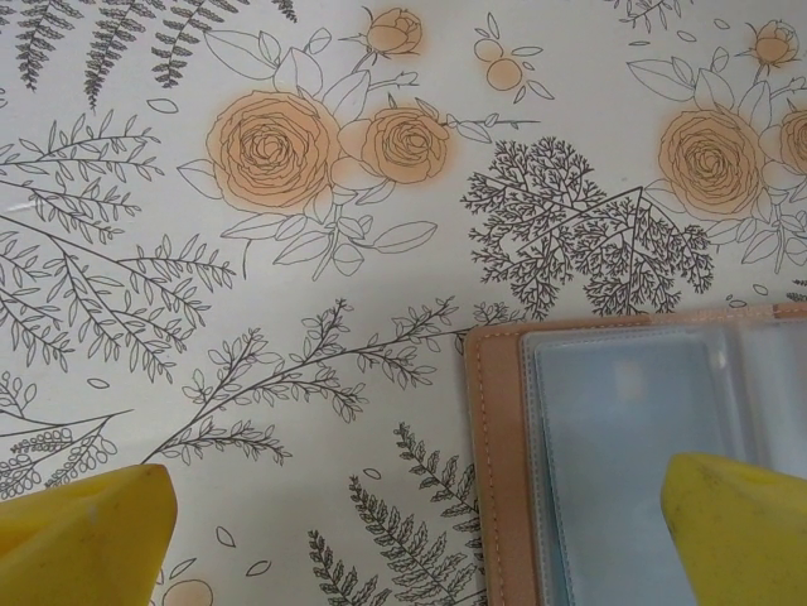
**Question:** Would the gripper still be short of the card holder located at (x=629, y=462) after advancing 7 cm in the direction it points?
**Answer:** no

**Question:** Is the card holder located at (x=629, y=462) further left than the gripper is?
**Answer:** no

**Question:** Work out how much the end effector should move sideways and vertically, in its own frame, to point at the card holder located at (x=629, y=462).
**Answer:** right 6.5 cm / down 3.6 cm

